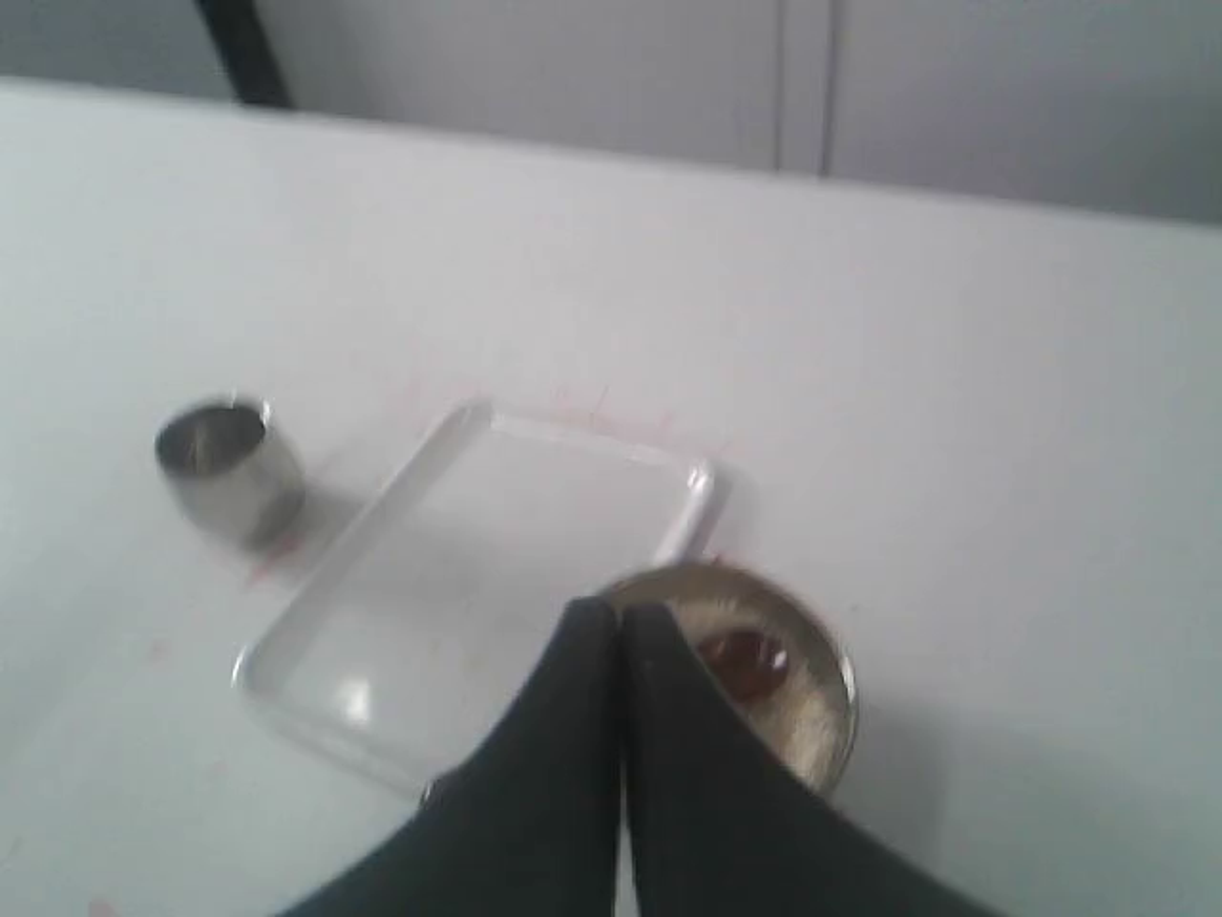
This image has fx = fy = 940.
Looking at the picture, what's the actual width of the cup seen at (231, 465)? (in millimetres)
75 millimetres
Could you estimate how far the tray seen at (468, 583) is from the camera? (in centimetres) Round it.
56 centimetres
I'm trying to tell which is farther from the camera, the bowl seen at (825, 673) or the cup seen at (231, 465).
the cup
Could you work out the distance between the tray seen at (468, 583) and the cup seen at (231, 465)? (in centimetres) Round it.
15 centimetres
